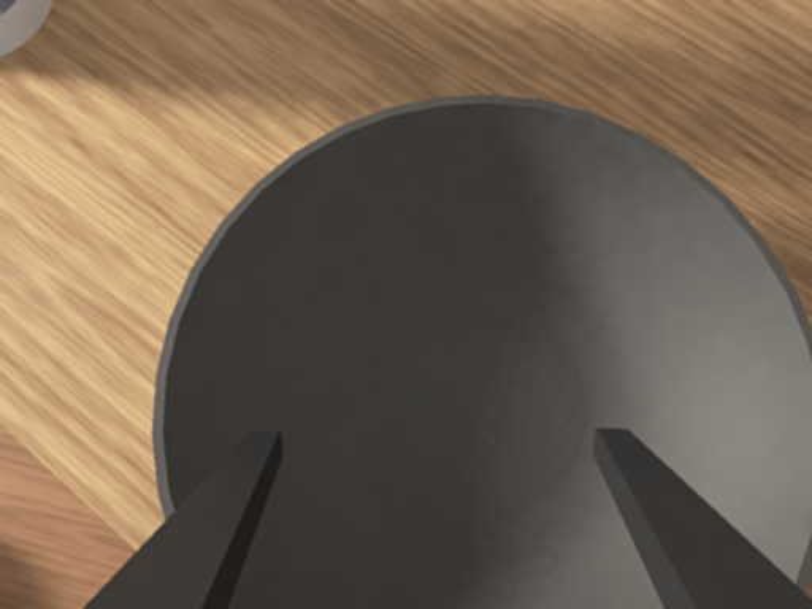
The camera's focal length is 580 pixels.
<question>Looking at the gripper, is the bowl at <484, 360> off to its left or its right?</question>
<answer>I'd say right.</answer>
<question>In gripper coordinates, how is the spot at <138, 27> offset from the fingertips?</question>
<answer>Should be 12.5 cm to the left, 10.2 cm up and 15.6 cm forward.</answer>
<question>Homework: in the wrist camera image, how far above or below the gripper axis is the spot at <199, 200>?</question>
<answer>Approximately 3.6 cm up.</answer>
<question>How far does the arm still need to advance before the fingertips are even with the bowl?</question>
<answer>Roughly 7.1 cm.</answer>
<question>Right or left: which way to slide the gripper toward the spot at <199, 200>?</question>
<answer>It's left for the spot at <199, 200>.</answer>
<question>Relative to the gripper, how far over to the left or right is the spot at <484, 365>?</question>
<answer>1.9 cm to the right or so.</answer>
